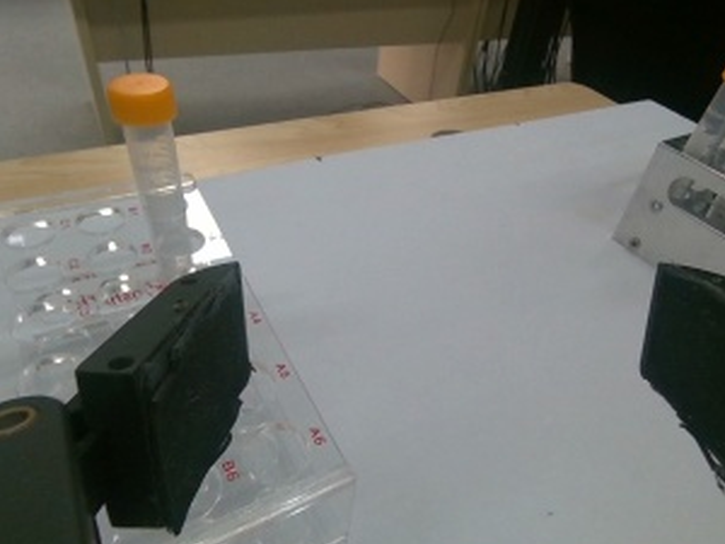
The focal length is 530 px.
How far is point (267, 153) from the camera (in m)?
0.42
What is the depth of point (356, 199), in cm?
35.6
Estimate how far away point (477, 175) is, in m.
0.40
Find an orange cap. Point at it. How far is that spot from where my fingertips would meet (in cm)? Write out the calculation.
Where the fingertips would meet: pixel (438, 315), depth ~ 11.2 cm
Orange cap: pixel (141, 93), depth ~ 17.0 cm
Forward = object depth - fingertip depth = 17.0 - 11.2 = 5.8 cm
Right of the fingertips ~ -9.1 cm
Down from the fingertips ~ -6.9 cm
Distance = sqrt(forward**2 + right**2 + down**2) = sqrt(5.8**2 + (-9.1)**2 + (-6.9)**2) = 12.8 cm
